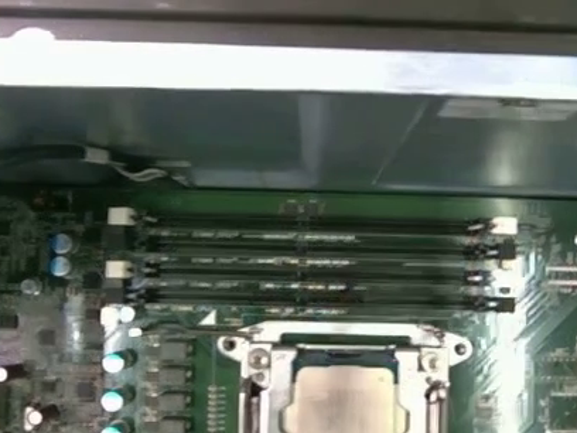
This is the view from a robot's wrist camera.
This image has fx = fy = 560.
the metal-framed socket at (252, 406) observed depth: 0.221 metres
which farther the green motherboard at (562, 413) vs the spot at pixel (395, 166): the green motherboard at (562, 413)
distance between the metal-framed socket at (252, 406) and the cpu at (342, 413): 0.036 metres
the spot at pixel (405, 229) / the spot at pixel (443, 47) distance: 0.151 metres
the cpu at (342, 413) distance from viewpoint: 0.216 metres
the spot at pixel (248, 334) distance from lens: 0.226 metres
